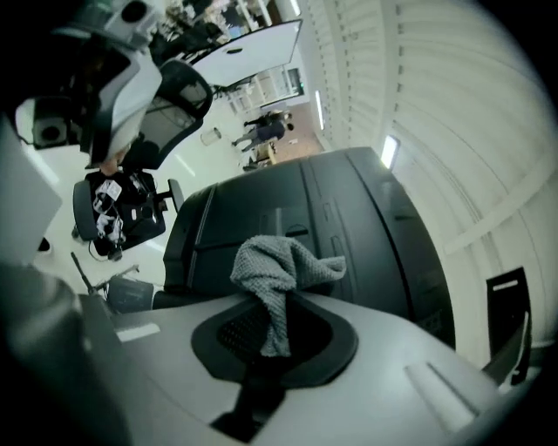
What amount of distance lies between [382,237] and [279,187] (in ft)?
0.885

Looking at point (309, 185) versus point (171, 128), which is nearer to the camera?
point (309, 185)

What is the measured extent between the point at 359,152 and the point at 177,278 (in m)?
0.660

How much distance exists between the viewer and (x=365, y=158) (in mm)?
333

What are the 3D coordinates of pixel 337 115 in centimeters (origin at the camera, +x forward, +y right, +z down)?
(274.1, 155.8, -285.7)

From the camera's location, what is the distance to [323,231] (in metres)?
0.162

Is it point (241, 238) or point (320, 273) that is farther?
point (241, 238)

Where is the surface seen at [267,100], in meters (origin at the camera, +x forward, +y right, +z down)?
(3.030, -0.345, -3.599)

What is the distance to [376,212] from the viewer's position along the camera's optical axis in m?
0.238

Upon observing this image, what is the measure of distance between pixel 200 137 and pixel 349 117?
3.158 meters

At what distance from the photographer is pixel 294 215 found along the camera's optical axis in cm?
18.7

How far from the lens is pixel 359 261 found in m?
0.201

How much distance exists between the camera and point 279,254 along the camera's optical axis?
0.324 ft

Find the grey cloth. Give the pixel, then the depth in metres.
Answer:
(281, 265), 0.099 metres

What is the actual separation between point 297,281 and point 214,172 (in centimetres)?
267.1

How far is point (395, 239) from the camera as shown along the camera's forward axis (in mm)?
201

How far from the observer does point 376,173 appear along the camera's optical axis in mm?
295

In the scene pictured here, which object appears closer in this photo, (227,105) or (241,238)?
(241,238)
